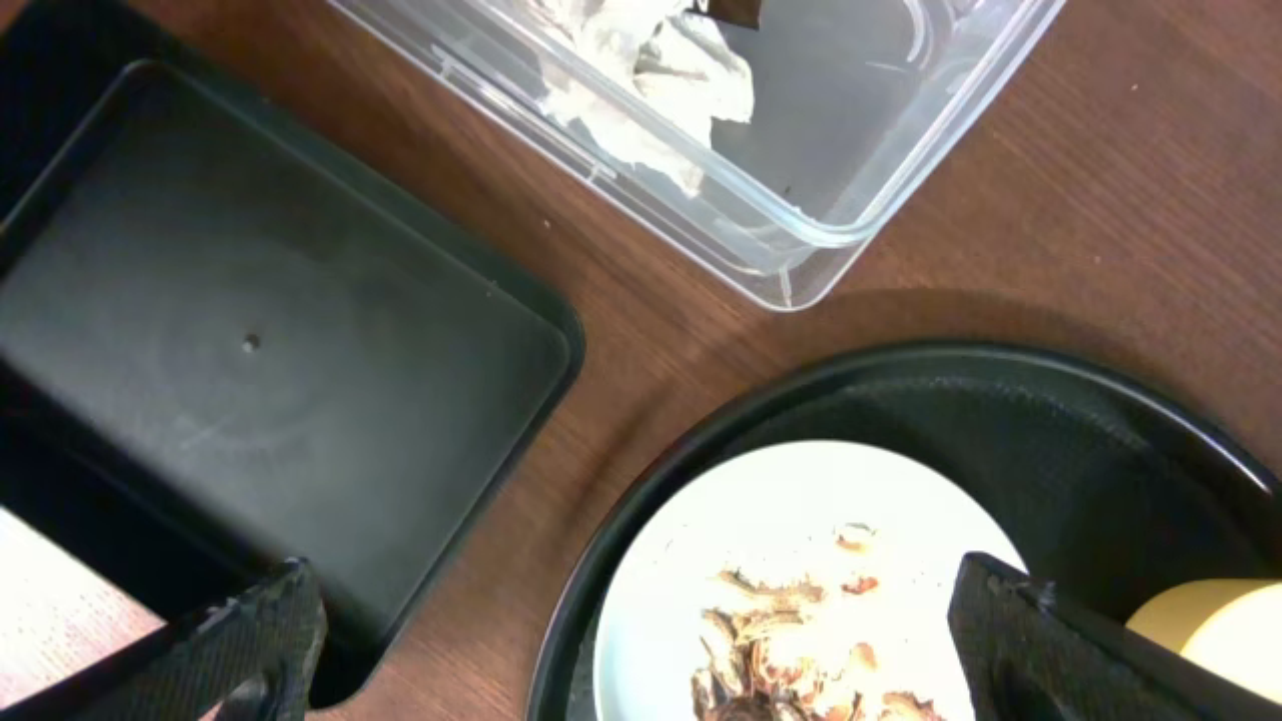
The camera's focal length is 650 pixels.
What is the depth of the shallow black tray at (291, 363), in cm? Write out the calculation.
Actual size ≈ 19.6 cm
Opposite edges: (62, 545), (329, 145)
Size in pixels = √((329 - 62)² + (545 - 145)²) = 481 px
Depth = focal length · actual size / size in pixels = 650 · 19.6 / 481 = 26.5 cm
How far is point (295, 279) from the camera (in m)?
0.296
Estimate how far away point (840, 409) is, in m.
0.292
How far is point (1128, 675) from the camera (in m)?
0.062
